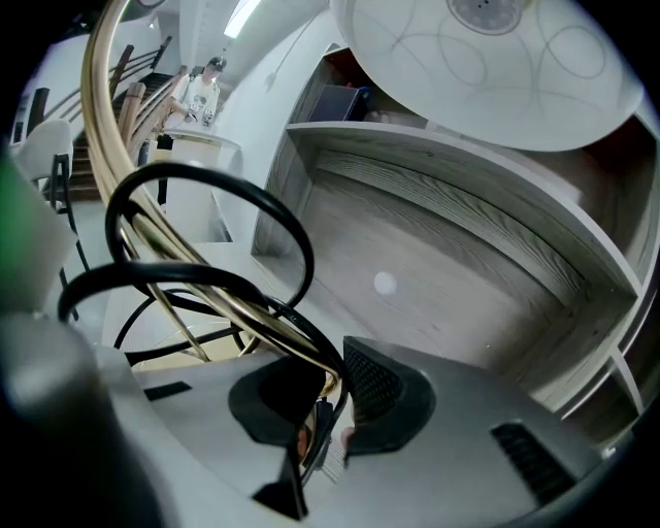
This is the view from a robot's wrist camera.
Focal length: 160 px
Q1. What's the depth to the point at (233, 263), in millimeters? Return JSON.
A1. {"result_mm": 340}

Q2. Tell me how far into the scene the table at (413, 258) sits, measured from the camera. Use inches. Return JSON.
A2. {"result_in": 11}

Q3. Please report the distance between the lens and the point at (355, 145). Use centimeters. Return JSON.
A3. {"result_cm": 25}

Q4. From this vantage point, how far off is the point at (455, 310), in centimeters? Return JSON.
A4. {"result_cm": 23}

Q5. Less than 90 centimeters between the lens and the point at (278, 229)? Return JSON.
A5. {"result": true}

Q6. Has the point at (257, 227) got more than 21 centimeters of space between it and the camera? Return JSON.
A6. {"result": true}

